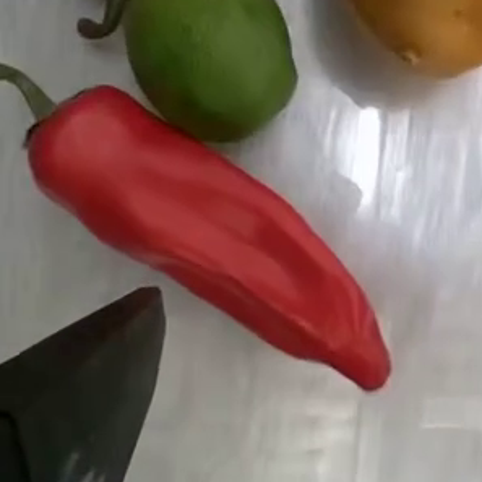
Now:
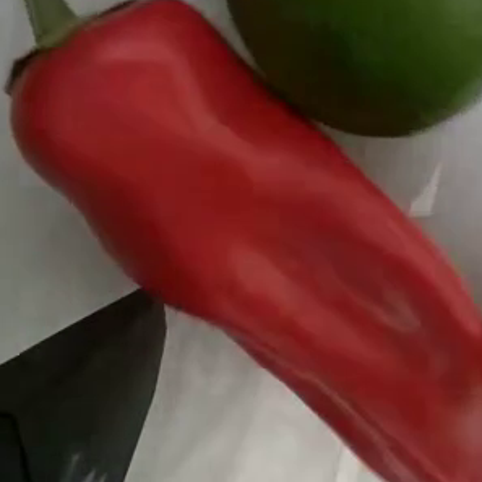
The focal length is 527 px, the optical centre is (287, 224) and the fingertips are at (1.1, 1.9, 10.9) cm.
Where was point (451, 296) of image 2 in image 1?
[292, 221]
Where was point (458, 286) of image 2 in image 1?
[295, 215]
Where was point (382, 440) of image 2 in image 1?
[276, 319]
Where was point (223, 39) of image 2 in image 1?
[138, 103]
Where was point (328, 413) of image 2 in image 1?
[242, 314]
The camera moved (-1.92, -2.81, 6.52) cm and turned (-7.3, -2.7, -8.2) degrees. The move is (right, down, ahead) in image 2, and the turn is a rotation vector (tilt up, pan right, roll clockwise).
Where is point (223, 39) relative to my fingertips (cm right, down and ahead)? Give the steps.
In image 1: (138, 103)
Lens distortion: small
Corrected for the turn = (138, 103) rotated by (7.3, 2.7, 8.2) degrees = (183, 13)
Shift in x = 183 - 223 = -40 px
Pixels from centre = 183 - 287 = -104 px
Depth = (focal length * move right - pixels from centre * move ahead) / shift = (527 * (-1.92) - (-104) * 6.52) / (-40) = (-1011.84 - (-678.08)) / (-40) = -333.76 / (-40) = 8.3 cm
Right of the camera = (x - centre x) * depth / focal length = (223 - 287) * 8.3 / 527 = -1.0 cm
Down from the camera = (y - centre y) * depth / focal length = (39 - 224) * 8.3 / 527 = -2.9 cm
From the fingertips = (right, down, depth) - fingertips = (-1.0, -2.9, 8.3) - (1.1, 1.9, 10.9) = (-2.1, -4.8, -2.6) cm
Between the fingers? no
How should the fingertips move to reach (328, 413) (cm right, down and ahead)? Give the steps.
In image 1: (242, 314)
Lens distortion: small
Corrected for the turn = (242, 314) rotated by (7.3, 2.7, 8.2) degrees = (260, 241)
Shift in y = 241 - 413 = -172 px
Pixels from centre = 241 - 224 = 17 px
Depth = (focal length * move down - pixels from centre * move ahead) / shift = (527 * (-2.81) - 17 * 6.52) / (-172) = (-1480.87 - 110.84) / (-172) = -1591.71 / (-172) = 9.3 cm
Right of the camera = (x - centre x) * depth / focal length = (328 - 287) * 9.3 / 527 = 0.7 cm
Down from the camera = (y - centre y) * depth / focal length = (413 - 224) * 9.3 / 527 = 3.3 cm
From the fingertips = (right, down, depth) - fingertips = (0.7, 3.3, 9.3) - (1.1, 1.9, 10.9) = (-0.4, 1.4, -1.6) cm
Between the fingers? yes
